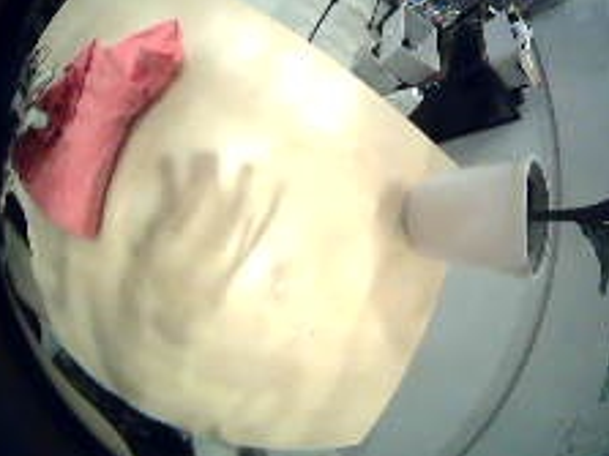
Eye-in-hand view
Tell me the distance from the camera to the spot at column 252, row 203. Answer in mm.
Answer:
277mm
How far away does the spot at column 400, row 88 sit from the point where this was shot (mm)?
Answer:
959mm
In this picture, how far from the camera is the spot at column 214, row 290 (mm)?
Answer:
280mm
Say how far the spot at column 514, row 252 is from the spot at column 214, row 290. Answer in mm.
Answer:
377mm
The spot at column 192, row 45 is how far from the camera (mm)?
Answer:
217mm
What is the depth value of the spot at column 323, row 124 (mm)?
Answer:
286mm
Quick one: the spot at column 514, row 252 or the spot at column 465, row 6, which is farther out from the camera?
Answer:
the spot at column 465, row 6
